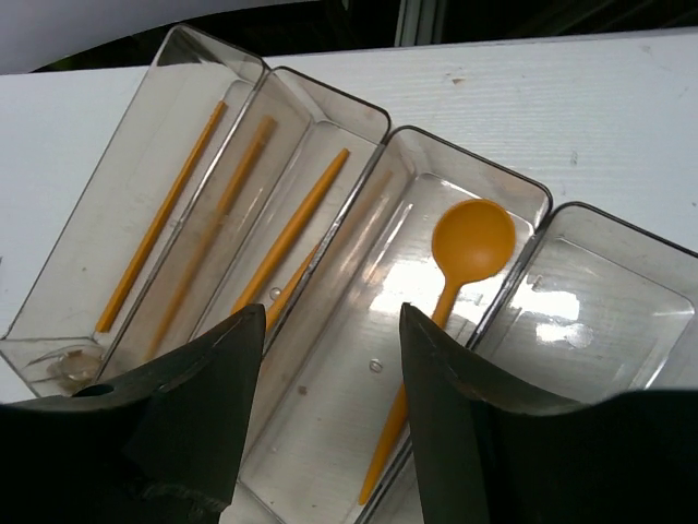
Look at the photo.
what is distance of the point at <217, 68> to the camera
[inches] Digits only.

11.6

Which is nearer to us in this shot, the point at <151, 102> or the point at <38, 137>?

point at <151, 102>

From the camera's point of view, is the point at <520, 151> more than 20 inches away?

No.

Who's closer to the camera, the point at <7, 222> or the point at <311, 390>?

point at <311, 390>

